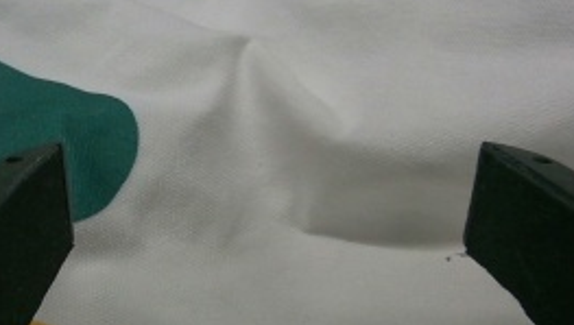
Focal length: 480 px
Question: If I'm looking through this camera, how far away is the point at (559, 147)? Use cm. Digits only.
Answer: 12.3

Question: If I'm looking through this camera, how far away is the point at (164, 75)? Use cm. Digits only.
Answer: 14.5

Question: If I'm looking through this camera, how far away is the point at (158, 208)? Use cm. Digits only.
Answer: 13.0

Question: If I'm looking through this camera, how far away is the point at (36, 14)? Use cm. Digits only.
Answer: 14.6

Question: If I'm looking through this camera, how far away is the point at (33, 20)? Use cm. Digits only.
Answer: 14.6

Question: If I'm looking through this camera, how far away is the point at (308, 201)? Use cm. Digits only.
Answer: 14.6

